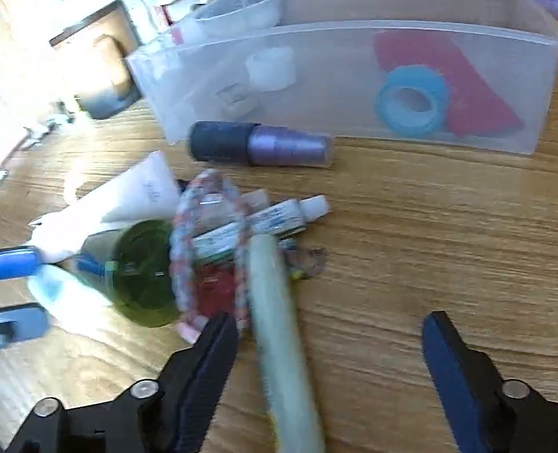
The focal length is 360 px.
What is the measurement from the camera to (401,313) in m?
0.129

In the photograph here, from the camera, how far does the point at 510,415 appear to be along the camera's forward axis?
58 millimetres

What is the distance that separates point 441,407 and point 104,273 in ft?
0.439

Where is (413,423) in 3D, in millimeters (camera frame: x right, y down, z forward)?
(43, 67, 101)

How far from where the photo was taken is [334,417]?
11.0 cm

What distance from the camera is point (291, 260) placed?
15.7cm

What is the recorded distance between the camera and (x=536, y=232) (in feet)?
0.430

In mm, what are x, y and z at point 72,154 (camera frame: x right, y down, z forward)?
(-218, -74, 323)

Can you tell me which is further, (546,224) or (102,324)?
(102,324)

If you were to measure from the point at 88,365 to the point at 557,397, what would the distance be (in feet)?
0.669

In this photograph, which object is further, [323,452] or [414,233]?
[414,233]

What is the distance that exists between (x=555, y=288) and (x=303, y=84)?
161 millimetres

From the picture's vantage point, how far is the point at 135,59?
0.674 feet

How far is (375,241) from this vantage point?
0.507 feet

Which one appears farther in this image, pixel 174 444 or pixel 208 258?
pixel 208 258

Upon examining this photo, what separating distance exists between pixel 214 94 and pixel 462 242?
16.8cm

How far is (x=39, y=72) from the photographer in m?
0.426

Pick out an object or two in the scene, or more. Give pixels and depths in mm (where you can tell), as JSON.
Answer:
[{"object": "pale green tube", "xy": [291, 367], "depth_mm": 116}, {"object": "black cap", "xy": [220, 143], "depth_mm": 204}, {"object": "white squeeze tube", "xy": [126, 199], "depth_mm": 175}, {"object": "round green bottle", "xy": [143, 277], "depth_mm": 125}, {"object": "woven pink-and-white band", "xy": [210, 216]}, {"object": "small white-capped tube", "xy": [276, 216], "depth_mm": 162}]
